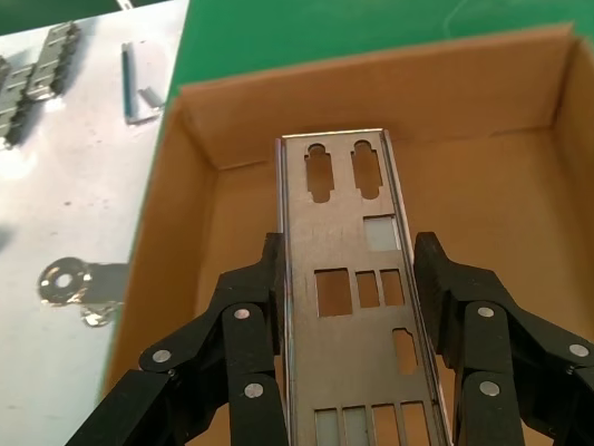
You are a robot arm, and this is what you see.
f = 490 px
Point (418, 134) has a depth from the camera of 0.237 m.
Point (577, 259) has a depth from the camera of 0.193 m.
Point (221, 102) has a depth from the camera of 0.225 m.
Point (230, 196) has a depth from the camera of 0.249 m.
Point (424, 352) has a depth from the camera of 0.142 m.
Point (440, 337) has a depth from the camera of 0.133 m.
